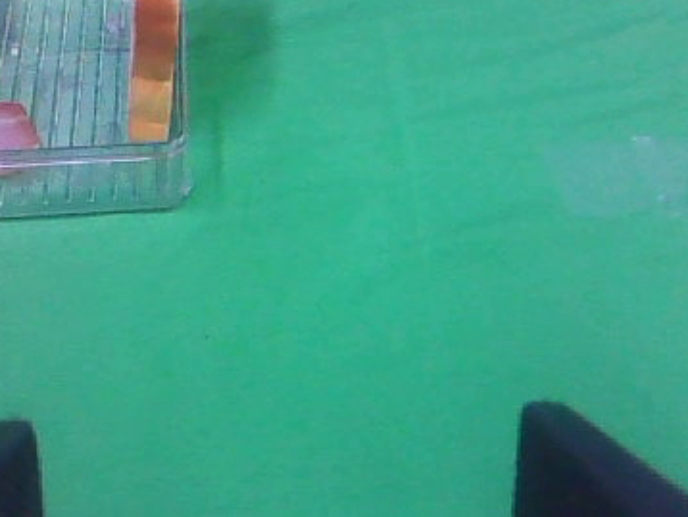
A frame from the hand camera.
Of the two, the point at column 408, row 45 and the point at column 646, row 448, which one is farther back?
The point at column 408, row 45
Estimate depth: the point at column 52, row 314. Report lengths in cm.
41.4 centimetres
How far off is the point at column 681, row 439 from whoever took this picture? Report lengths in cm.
39.6 centimetres
